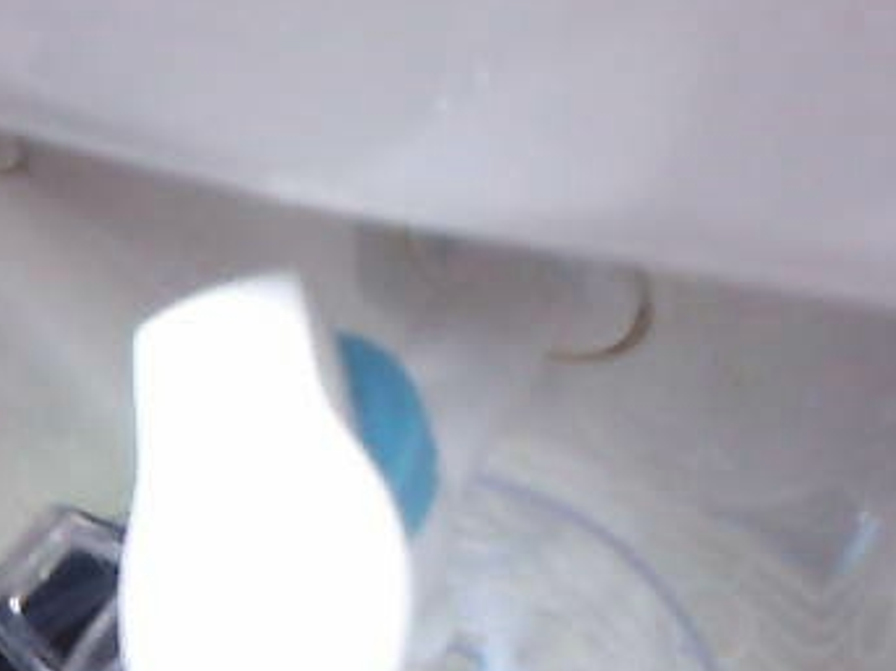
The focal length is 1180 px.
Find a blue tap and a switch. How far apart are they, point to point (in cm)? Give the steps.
Blue tap: at (400, 424), depth ~ 11.1 cm
Switch: at (262, 549), depth ~ 7.9 cm
Gap across the image ~ 1.3 cm
Depth gap = 11.1 - 7.9 = 3.2 cm
Distance = sqrt(gap across the image**2 + depth gap**2) = sqrt(1.3**2 + 3.2**2) = 3.5 cm
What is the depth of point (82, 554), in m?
0.167
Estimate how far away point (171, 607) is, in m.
0.078
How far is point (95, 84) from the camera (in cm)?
7.7
